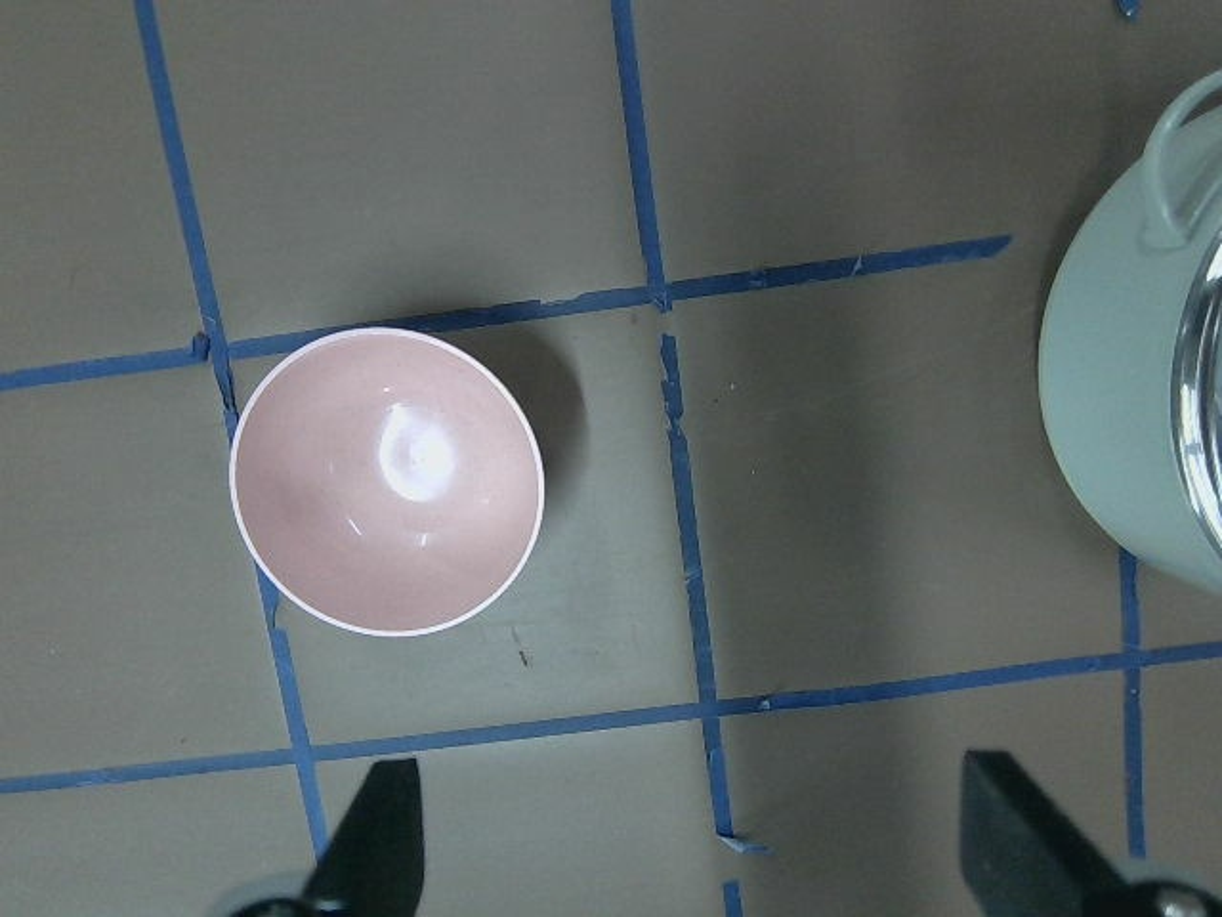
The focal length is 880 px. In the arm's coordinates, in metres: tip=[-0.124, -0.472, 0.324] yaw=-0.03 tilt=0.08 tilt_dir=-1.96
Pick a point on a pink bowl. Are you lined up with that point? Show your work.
Pink bowl: at (388, 469)
Spot straight below the gripper: (655, 460)
Gap right in the image ~ -0.144 m
Gap up in the image ~ -0.002 m
Image right, in the arm's axes = (cos(yaw), sin(yaw)) = (cos(-0.03), sin(-0.03)) = (1.000, -0.030)
Image up, in the arm's axes = (-sin(yaw), cos(yaw)) = (0.030, 1.000)
Move = gap right * image right + gap up * image up = -0.144 * (1.000, -0.030) + (-0.002) * (0.030, 1.000) = (-0.144, 0.002) m
Goal = tip + move = (-0.124, -0.472) + (-0.144, 0.002) = (-0.268, -0.470) m
Length of the move = sqrt((-0.144)**2 + 0.002**2) = 0.144 m
Lined up (within 0.02 m)? 0.144 >= 0.02, so no
